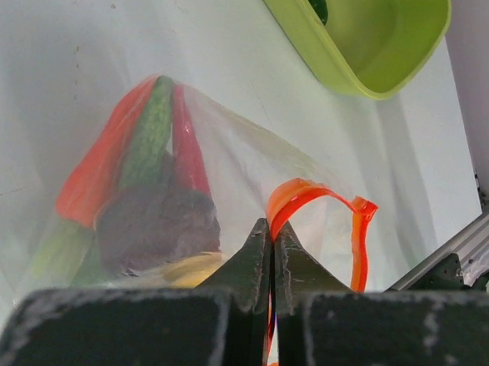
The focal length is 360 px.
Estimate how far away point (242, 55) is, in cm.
42.7
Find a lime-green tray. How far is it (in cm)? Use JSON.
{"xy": [365, 53], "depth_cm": 54.8}
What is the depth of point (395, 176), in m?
0.58
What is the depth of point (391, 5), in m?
0.58
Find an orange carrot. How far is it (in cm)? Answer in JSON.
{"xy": [90, 184], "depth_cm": 33.3}
